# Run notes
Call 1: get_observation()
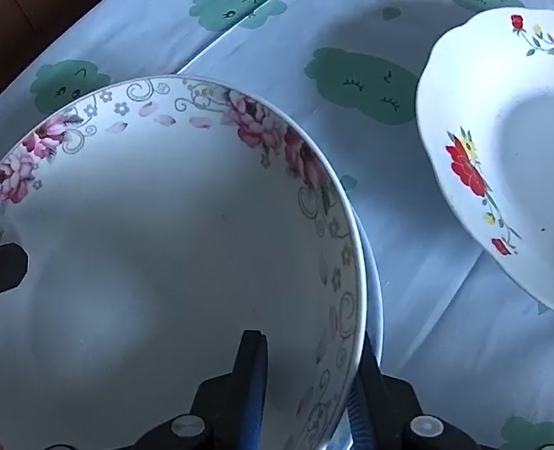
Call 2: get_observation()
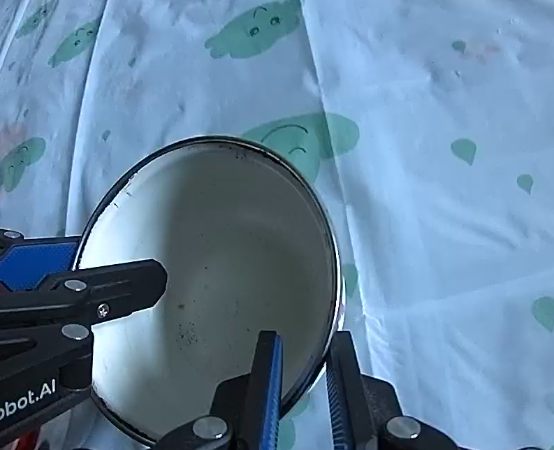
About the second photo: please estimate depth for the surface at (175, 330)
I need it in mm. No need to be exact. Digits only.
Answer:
169
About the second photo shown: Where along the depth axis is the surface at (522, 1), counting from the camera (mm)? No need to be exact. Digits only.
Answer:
189
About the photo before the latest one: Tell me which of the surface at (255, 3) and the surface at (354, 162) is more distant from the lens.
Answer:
surface at (255, 3)
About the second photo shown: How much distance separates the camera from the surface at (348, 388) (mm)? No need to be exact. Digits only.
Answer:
91
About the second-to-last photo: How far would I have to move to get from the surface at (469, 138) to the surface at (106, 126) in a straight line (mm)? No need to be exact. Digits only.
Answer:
154
